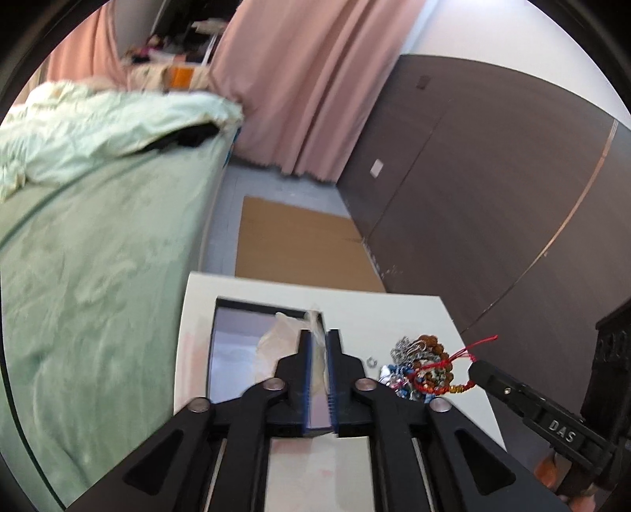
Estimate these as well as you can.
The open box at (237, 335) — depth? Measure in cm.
Roughly 23.9 centimeters.
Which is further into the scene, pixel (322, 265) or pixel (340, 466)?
Pixel (322, 265) is deeper.
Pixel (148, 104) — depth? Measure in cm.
Close to 53.4 centimeters.
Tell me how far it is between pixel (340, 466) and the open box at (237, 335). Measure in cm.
Straight line: 17.1 centimeters.
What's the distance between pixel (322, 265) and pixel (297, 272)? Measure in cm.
That's roughly 13.7 centimeters.
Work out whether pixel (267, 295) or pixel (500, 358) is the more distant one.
pixel (500, 358)
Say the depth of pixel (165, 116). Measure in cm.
It's roughly 44.3 centimeters from the lens.
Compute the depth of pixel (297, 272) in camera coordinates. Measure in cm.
97.7 centimeters from the camera.
